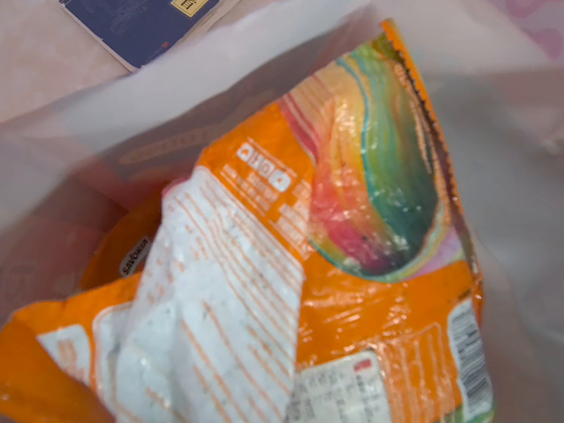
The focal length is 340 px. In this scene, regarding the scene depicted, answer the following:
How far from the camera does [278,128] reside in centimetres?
8.7

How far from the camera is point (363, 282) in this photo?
0.302 ft

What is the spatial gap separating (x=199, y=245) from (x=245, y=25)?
7.0 cm

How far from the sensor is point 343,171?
0.090 metres

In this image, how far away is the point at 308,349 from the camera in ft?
0.292

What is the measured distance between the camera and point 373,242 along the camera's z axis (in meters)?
0.092

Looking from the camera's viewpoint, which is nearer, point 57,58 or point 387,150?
point 387,150

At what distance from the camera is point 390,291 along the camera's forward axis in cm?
9.4

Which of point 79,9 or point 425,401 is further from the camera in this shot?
point 79,9

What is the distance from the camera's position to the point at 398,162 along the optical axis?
0.315 ft

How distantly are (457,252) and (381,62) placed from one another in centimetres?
5.2

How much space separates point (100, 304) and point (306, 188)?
0.176ft

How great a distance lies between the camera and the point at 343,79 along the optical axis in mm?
96

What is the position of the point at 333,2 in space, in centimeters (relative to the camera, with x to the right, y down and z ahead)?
(1.4, -5.8, 10.7)

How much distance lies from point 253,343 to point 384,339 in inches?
1.68

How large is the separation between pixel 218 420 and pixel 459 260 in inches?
2.90

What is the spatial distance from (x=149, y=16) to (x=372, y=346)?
0.377 metres

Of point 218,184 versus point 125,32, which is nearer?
point 218,184

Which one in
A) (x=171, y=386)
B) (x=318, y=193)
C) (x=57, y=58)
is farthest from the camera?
(x=57, y=58)

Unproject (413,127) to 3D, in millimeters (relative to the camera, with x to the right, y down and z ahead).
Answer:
(34, -21, 99)

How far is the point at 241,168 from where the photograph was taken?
0.082 m

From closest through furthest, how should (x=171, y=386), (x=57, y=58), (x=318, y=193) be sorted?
1. (x=171, y=386)
2. (x=318, y=193)
3. (x=57, y=58)

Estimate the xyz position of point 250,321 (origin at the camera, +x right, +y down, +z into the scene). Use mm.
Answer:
(-7, 21, 69)
